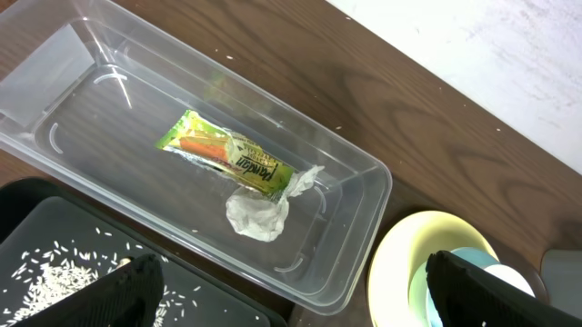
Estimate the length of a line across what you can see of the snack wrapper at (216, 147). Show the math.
Physical size ≈ 13.6 cm
Opposite edges: (172, 127), (289, 182)
Apparent size = √((289 − 172)² + (182 − 127)²) = 129 px
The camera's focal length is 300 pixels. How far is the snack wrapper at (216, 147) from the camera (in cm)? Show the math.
Depth = focal length × physical size ÷ apparent size = 300 × 13.6 ÷ 129 = 31.6 cm
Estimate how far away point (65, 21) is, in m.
0.247
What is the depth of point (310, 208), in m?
0.333
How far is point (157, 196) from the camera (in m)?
0.298
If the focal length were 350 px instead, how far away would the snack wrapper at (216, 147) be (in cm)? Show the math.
Depth = focal length × physical size ÷ apparent size = 350 × 13.6 ÷ 129 = 36.9 cm
